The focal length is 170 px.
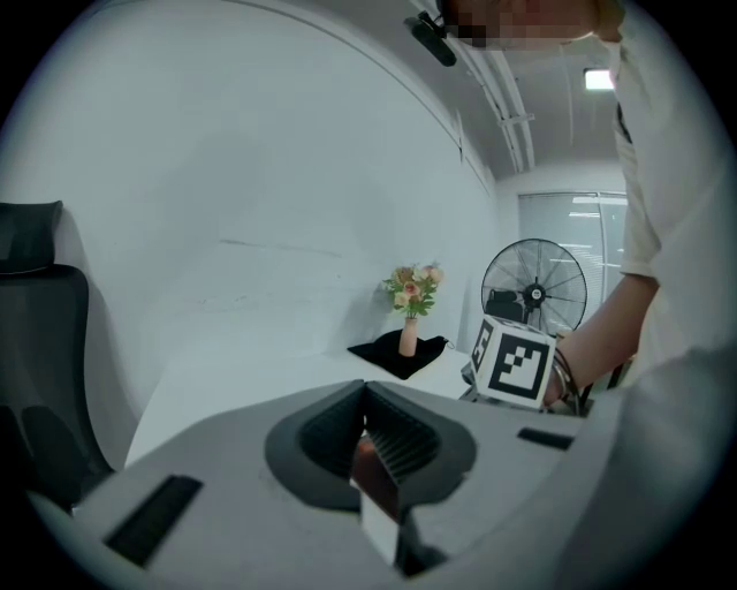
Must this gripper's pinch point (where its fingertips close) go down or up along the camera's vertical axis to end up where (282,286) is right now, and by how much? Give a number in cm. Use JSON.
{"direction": "up", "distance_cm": 7.7}

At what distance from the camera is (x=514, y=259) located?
3.404ft

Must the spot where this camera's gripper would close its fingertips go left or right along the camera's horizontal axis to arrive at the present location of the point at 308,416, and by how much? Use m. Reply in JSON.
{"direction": "left", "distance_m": 0.033}

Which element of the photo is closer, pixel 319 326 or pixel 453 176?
pixel 319 326

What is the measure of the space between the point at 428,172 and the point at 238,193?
0.897m

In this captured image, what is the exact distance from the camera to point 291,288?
1.454 ft

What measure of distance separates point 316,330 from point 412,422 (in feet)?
1.565

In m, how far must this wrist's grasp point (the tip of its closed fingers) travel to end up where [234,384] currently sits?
0.380

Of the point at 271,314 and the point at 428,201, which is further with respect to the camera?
the point at 428,201

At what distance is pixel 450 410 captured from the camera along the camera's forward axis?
67 millimetres

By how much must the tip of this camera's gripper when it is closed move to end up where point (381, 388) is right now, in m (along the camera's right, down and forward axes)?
(0.000, 0.001, -0.016)

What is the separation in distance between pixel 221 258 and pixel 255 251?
0.080 m

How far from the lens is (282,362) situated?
434 mm

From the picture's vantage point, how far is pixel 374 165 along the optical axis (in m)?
0.563

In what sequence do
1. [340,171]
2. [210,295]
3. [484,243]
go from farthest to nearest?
[484,243] → [340,171] → [210,295]

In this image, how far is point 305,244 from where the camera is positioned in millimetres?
451

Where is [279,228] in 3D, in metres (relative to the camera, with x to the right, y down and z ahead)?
(-0.226, -0.170, 0.399)

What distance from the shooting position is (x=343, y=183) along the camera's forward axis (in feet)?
1.630

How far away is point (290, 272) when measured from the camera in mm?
436

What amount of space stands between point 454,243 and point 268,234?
1.061 meters

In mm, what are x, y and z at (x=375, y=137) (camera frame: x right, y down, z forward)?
(31, -626, 548)

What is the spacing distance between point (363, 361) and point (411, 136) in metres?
1.044

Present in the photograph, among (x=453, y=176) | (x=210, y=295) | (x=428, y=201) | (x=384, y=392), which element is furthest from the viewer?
(x=453, y=176)

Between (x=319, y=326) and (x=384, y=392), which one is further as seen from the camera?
(x=319, y=326)

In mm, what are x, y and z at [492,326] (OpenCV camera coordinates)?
(120, 30, 146)

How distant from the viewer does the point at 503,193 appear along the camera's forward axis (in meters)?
1.854

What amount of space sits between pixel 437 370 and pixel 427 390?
0.124 m
